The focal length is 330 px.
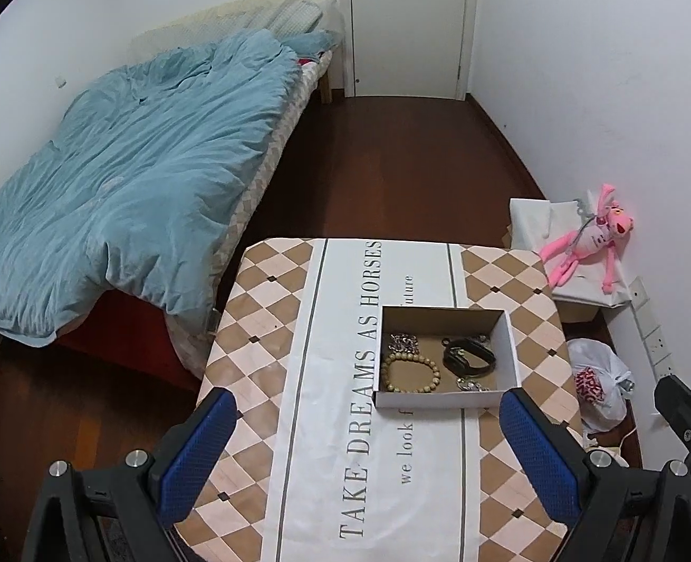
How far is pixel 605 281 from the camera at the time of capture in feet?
2.46

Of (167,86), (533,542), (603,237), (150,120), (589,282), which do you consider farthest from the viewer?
(167,86)

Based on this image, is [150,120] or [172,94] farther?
[172,94]

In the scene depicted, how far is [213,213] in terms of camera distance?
22.43 inches

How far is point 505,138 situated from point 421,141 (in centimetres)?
50.4

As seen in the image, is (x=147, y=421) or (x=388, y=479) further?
(x=147, y=421)

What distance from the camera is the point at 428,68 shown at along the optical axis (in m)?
1.94

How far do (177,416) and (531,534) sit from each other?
93.8 cm

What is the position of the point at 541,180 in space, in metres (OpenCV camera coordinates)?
(0.884, -0.472, 1.229)

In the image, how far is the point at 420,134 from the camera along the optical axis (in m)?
1.74

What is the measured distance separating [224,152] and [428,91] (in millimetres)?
2062

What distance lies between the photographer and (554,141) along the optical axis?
1.07m

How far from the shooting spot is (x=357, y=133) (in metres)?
1.77

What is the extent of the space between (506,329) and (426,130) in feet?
5.68

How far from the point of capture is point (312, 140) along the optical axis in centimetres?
175.1

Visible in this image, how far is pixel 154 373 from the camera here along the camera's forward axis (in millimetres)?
663

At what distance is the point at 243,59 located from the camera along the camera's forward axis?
116.9 centimetres

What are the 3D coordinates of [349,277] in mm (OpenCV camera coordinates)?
(7, -6, 540)

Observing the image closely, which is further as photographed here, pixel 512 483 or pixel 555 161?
pixel 555 161

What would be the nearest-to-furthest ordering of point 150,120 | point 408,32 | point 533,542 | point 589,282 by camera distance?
point 533,542 < point 589,282 < point 150,120 < point 408,32

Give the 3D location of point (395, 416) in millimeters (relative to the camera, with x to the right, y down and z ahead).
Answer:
(64, 176, 393)

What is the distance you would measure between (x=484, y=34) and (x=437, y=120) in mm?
743

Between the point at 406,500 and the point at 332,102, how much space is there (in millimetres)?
2416
